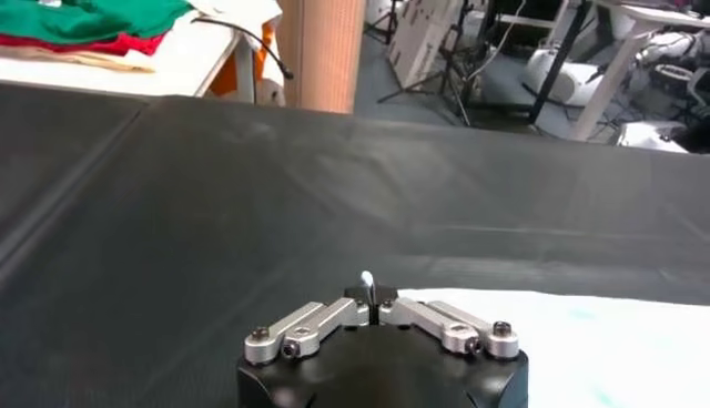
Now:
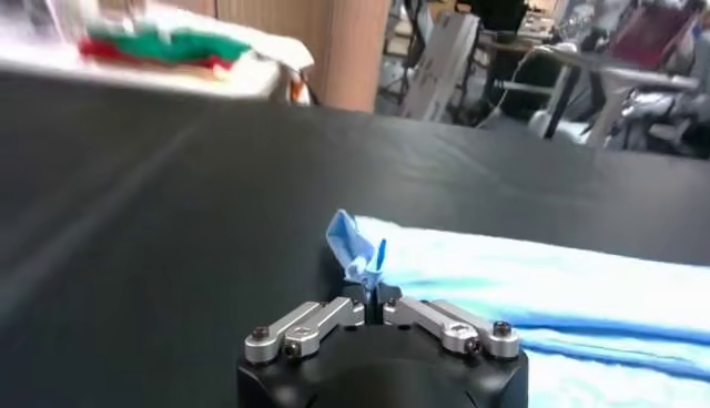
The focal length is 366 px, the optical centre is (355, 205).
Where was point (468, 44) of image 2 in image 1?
out of view
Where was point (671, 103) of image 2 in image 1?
[690, 43]
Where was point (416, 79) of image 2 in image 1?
[406, 15]
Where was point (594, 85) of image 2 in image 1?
[600, 17]
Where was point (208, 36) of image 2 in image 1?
out of view
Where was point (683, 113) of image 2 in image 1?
[703, 54]
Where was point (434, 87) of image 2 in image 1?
[425, 25]
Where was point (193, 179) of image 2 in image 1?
[54, 308]
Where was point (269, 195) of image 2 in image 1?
[182, 335]
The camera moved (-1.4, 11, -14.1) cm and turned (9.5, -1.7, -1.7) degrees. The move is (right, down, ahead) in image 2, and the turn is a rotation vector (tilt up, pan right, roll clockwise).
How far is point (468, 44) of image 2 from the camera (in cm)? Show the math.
Match in image 1: out of view, so can't triangulate
Depth ≈ 218.7 cm
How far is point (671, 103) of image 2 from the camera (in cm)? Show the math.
Match in image 1: (690, 43)
Lens distortion: small
Corrected for the turn = (690, 43) rotated by (-9.5, 1.7, 1.7) degrees = (695, 117)
Disparity in x = 695 - 671 = 24 px
Pixels from centre = 695 - 355 = 340 px
Depth = (focal length · move right - pixels from centre · move ahead) / disparity = (366 · (-1.4) - 340 · (-14.1)) / 24 = (-512.4 - (-4794)) / 24 = 4281.6 / 24 = 178.4 cm
